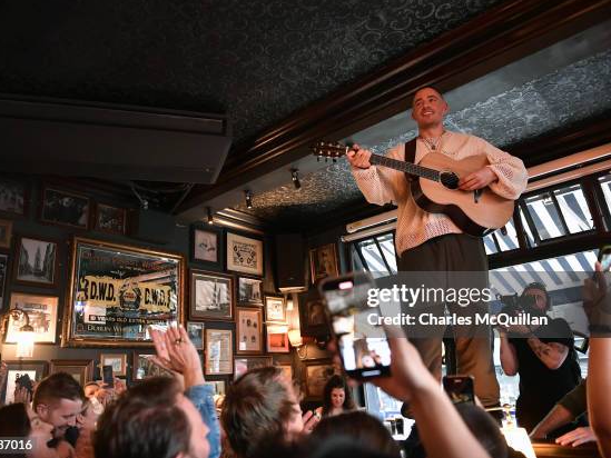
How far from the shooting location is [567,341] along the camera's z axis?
2.80 meters

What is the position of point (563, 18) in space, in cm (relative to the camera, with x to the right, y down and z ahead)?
(139, -113, 267)

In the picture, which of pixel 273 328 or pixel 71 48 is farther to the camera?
pixel 273 328

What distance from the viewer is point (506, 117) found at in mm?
4243

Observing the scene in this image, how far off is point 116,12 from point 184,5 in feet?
1.28

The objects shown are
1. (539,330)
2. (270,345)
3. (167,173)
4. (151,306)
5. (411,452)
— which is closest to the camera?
(411,452)

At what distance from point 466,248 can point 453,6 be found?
5.24ft

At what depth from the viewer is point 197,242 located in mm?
5490

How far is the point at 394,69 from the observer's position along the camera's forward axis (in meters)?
3.30

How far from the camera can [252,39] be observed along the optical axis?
3.01m

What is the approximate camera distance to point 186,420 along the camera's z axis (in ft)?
3.30

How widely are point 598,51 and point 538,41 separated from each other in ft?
1.35

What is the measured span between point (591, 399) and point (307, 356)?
5.31 metres

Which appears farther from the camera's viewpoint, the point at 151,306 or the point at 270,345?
the point at 270,345

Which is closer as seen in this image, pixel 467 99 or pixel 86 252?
pixel 467 99

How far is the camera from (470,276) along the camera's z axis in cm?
201

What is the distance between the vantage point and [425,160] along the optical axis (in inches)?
90.8

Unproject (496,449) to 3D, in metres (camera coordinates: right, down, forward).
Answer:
(0.36, 0.41, 0.93)

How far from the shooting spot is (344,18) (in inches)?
114

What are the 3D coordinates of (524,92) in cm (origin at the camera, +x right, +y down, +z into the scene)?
(172, -107, 389)

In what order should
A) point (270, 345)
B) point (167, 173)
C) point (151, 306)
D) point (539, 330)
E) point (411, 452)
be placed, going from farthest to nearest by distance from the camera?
point (270, 345)
point (151, 306)
point (167, 173)
point (539, 330)
point (411, 452)

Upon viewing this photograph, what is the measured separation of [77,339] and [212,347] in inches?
59.2

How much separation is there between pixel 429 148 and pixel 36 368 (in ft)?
11.5
